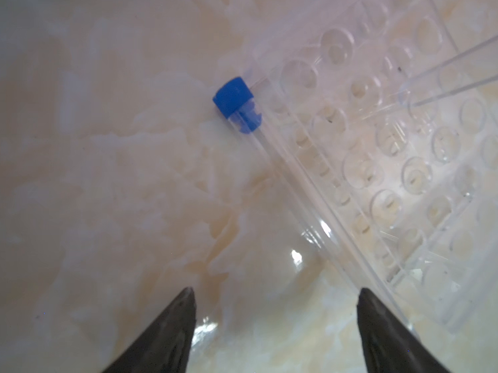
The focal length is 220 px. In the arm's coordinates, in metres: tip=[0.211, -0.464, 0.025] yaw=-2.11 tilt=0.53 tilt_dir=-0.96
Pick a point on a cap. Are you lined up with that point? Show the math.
Cap: at (233, 95)
Where the gripper would land: (264, 283)
Error right in the image ≈ -0.016 m
Error up in the image ≈ 0.083 m
Image right, in the arm's axes = (cos(yaw), sin(yaw)) = (cos(-2.11), sin(-2.11)) = (-0.513, -0.858)
Image up, in the arm's axes = (-sin(yaw), cos(yaw)) = (0.858, -0.513)
Move = error right × image right + error up × image up = -0.016 × (-0.513, -0.858) + 0.083 × (0.858, -0.513) = (0.079, -0.029) m
Target = tip + move = (0.211, -0.464) + (0.079, -0.029) = (0.290, -0.493) m
Distance to move = √(0.079² + (-0.029)²) = 0.084 m
Lined up (within 0.02 m)? 0.084 ≥ 0.02, so no
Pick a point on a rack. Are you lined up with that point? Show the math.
Rack: at (430, 167)
Where the gripper would land: (264, 283)
Error right in the image ≈ 0.098 m
Error up in the image ≈ 0.055 m
Image right, in the arm's axes = (cos(yaw), sin(yaw)) = (cos(-2.11), sin(-2.11)) = (-0.513, -0.858)
Image up, in the arm's axes = (-sin(yaw), cos(yaw)) = (0.858, -0.513)
Move = error right × image right + error up × image up = 0.098 × (-0.513, -0.858) + 0.055 × (0.858, -0.513) = (-0.003, -0.112) m
Target = tip + move = (0.211, -0.464) + (-0.003, -0.112) = (0.208, -0.576) m
Distance to move = √((-0.003)² + (-0.112)²) = 0.112 m
Lined up (within 0.02 m)? 0.112 ≥ 0.02, so no
